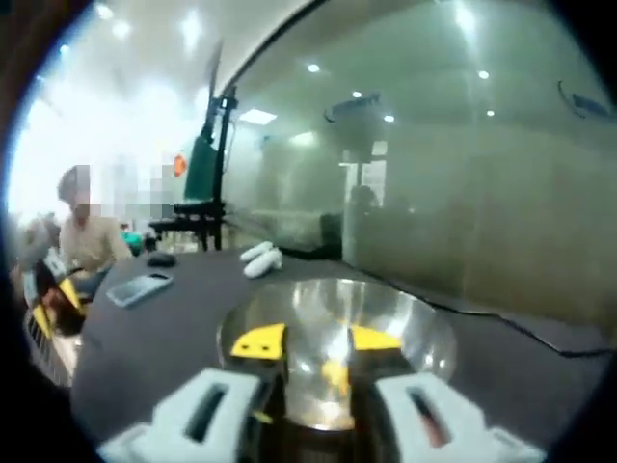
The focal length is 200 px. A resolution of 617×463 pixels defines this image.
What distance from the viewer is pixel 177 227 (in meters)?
1.42

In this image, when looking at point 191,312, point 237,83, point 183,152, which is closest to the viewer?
point 191,312

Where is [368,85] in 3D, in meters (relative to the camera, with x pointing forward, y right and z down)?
(0.506, 0.165, -0.475)

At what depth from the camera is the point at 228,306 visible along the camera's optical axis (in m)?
0.32

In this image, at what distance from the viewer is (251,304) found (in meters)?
0.18

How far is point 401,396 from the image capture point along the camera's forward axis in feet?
0.15

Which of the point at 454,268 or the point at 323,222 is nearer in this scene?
the point at 454,268

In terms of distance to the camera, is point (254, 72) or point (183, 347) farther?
point (254, 72)

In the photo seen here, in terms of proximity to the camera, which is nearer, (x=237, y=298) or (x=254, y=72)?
(x=237, y=298)

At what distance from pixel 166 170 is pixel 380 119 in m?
3.53

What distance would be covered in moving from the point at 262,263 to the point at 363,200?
1.128ft

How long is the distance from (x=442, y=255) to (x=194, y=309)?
533 millimetres

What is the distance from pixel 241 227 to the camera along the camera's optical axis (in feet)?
4.36

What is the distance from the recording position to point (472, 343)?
20.9 centimetres

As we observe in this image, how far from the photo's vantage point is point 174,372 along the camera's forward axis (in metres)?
0.15

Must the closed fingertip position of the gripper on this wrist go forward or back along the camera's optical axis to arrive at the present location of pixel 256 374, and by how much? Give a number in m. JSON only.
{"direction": "back", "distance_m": 0.069}

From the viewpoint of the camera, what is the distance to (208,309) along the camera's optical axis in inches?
11.84

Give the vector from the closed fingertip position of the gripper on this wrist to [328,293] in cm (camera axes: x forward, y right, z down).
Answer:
(10.2, 0.2, 1.4)

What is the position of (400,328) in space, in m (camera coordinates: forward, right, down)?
(0.177, 0.084, 0.095)

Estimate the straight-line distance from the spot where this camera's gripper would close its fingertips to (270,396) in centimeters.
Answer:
8.3

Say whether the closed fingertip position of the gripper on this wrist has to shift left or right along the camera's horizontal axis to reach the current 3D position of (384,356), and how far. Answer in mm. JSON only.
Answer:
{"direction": "right", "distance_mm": 18}

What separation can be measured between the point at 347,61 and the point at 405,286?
78.7 cm

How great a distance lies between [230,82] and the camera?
154.4 cm

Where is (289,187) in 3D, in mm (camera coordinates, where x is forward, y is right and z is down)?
(884, -122, -207)

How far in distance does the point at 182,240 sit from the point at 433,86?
6.256 feet

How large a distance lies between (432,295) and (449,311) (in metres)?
0.08

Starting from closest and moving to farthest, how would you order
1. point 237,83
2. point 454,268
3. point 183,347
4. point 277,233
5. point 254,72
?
point 183,347 → point 454,268 → point 277,233 → point 254,72 → point 237,83
